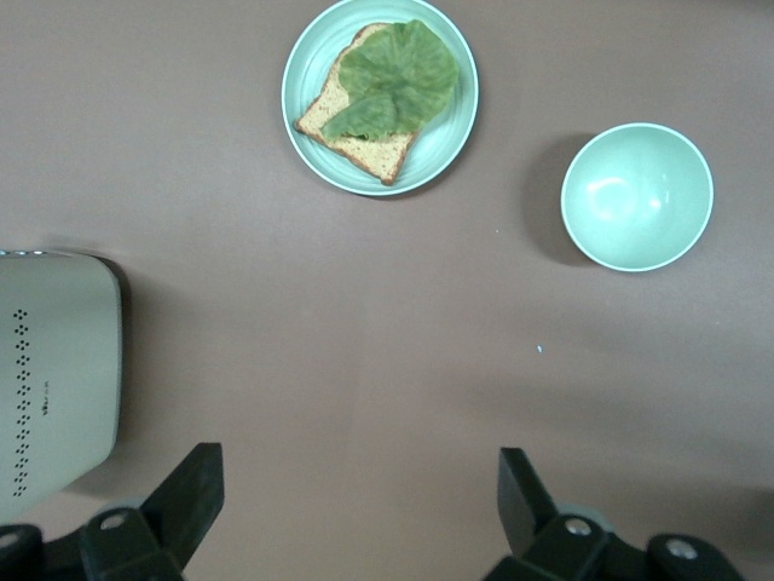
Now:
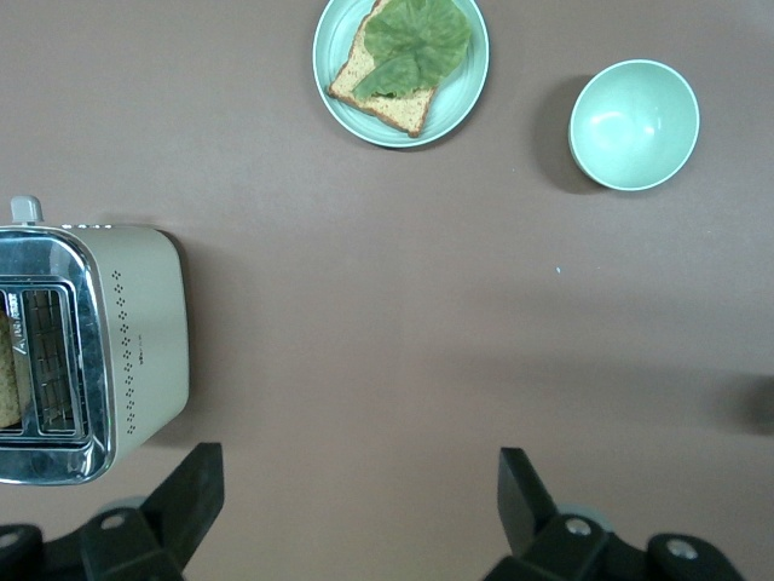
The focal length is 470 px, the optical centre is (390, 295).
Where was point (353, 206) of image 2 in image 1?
[315, 253]
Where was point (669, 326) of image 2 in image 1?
[661, 425]
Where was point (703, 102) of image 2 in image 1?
[718, 176]
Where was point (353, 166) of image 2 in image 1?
[319, 209]
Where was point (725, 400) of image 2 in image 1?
[721, 518]
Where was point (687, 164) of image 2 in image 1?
[696, 243]
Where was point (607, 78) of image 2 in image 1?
[611, 139]
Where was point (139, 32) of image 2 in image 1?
[103, 43]
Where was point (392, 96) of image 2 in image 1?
[364, 138]
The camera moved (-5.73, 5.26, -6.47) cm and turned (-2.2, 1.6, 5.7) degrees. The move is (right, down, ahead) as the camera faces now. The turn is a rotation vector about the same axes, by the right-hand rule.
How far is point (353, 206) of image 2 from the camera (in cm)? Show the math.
Same point in image 1: (315, 253)
Lens distortion: small
With the camera's turn undone = (315, 253) rotated by (2.2, -1.6, -5.7) degrees = (296, 243)
Disparity in x = 296 - 353 = -57 px
Pixels from centre = 296 - 390 = -94 px
Depth = (focal length * move right - pixels from centre * move ahead) / disparity = (470 * (-5.73) - (-94) * (-6.47)) / (-57) = (-2693.1 - 608.18) / (-57) = -3301.28 / (-57) = 57.9 cm
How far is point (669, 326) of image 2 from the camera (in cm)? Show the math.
Same point in image 1: (661, 425)
Lens distortion: small
With the camera's turn undone = (661, 425) rotated by (2.2, -1.6, -5.7) degrees = (652, 378)
Disparity in y = 378 - 326 = 52 px
Pixels from centre = 378 - 295 = 83 px
Depth = (focal length * move down - pixels from centre * move ahead) / disparity = (470 * 5.26 - 83 * (-6.47)) / 52 = (2472.2 - (-537.01)) / 52 = 3009.21 / 52 = 57.9 cm
